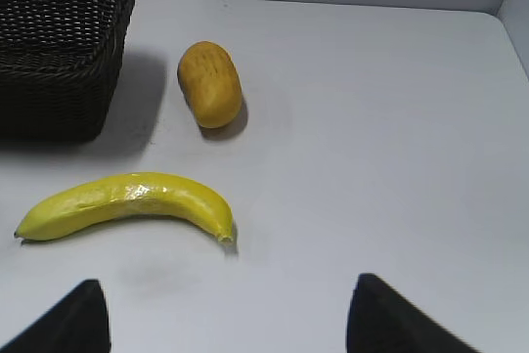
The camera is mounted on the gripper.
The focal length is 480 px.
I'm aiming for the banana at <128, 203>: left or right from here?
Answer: left
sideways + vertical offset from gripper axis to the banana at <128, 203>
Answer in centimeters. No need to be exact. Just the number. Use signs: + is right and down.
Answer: [-9, 9]
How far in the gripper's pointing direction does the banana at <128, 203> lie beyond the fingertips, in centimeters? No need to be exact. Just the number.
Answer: 29
